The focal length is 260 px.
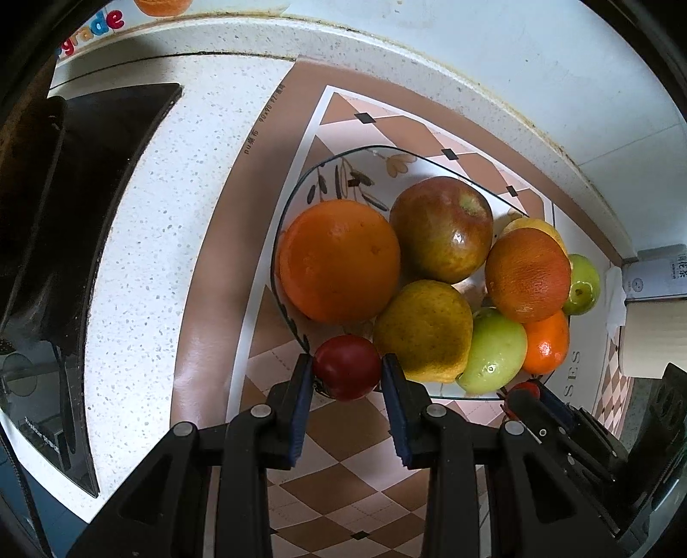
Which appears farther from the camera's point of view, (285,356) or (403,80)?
(403,80)

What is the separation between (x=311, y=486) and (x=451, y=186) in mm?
222

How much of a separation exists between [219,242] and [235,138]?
8.2 cm

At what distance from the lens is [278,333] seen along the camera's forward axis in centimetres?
16.1

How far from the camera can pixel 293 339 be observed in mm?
163

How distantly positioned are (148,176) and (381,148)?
0.571 feet

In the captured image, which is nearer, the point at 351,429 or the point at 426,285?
the point at 426,285

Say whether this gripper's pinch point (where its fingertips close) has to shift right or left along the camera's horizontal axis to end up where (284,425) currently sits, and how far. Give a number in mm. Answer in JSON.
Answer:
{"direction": "left", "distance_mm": 19}

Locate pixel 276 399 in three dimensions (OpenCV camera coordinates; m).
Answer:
(-0.025, 0.039, 0.087)

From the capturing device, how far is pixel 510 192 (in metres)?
0.219

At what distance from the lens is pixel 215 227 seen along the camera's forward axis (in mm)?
154

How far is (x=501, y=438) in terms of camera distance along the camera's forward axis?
0.062 meters

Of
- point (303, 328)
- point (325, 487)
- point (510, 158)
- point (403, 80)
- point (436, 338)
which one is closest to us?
point (436, 338)

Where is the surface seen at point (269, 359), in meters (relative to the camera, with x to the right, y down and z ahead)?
(-0.049, 0.043, 0.158)

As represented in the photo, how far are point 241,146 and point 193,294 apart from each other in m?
0.111

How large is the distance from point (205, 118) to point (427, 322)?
21.8 cm

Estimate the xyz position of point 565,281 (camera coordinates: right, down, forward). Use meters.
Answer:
(0.116, -0.005, 0.104)

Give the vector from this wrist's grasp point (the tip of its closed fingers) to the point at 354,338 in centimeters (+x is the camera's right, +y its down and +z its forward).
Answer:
(0.4, -1.3, -1.2)

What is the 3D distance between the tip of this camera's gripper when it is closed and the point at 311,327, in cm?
2.6

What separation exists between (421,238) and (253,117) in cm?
15.9

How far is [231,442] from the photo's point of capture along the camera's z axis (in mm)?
60

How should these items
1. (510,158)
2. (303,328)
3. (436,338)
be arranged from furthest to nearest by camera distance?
1. (510,158)
2. (303,328)
3. (436,338)

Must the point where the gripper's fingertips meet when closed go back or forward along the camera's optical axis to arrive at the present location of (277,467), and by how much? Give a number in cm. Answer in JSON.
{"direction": "back", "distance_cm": 6.6}

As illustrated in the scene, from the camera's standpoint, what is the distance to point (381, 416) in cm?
17.3

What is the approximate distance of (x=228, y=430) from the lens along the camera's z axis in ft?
0.213

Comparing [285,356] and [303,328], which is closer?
[303,328]

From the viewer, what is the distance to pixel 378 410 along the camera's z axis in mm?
172
